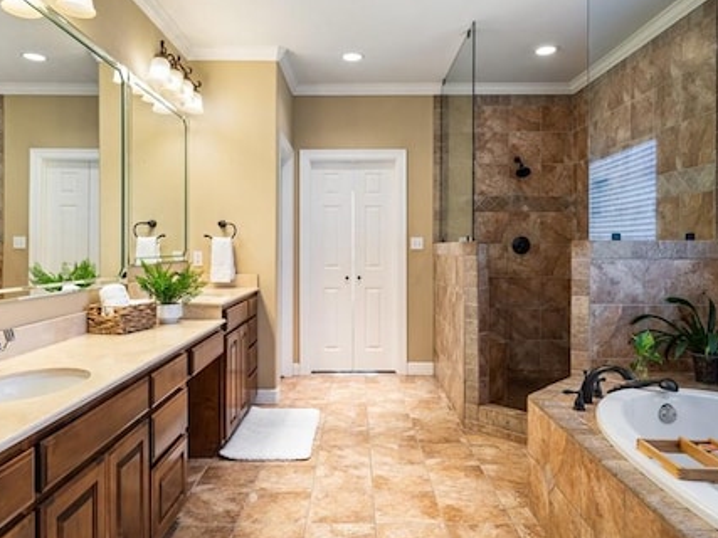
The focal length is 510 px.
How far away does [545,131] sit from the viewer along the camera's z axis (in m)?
4.50

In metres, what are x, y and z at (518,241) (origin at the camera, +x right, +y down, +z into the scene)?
(1.39, -0.25, 4.45)

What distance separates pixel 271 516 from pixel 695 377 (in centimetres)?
216

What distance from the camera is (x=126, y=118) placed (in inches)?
105

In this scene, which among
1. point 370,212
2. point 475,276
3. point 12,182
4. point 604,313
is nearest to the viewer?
point 12,182

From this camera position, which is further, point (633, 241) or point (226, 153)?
point (226, 153)

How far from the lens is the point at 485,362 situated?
335cm

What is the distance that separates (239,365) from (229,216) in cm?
114

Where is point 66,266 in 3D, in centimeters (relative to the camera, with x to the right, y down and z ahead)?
(-127, -1, 218)

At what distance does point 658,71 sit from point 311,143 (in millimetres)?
2698

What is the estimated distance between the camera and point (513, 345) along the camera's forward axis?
4448 millimetres

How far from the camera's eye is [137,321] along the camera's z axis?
7.79ft

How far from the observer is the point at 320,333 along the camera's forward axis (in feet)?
15.6

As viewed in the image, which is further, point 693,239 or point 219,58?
point 219,58

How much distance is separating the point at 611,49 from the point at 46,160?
3202mm

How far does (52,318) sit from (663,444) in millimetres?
2376

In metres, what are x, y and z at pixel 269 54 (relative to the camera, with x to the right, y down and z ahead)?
(-0.66, -1.58, 3.67)

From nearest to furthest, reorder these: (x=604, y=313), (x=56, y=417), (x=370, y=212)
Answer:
1. (x=56, y=417)
2. (x=604, y=313)
3. (x=370, y=212)

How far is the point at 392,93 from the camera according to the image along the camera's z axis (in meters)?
4.54

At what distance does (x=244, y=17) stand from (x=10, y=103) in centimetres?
180

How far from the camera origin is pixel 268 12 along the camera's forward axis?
3.10m

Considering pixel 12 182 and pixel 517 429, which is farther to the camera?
pixel 517 429

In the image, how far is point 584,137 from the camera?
4321mm
